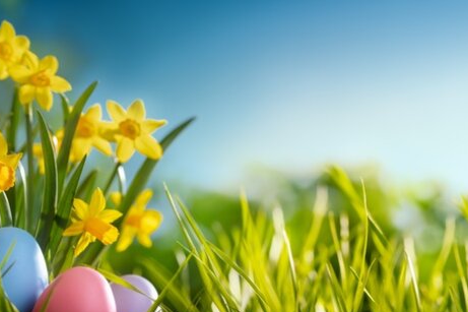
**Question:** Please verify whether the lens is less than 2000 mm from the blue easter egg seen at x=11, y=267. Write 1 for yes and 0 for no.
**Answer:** 1

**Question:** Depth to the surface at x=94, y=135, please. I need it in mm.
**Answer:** Looks like 778 mm.

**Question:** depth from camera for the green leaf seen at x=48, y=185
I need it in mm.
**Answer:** The depth is 731 mm.

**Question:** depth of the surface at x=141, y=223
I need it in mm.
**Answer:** It's about 808 mm away.

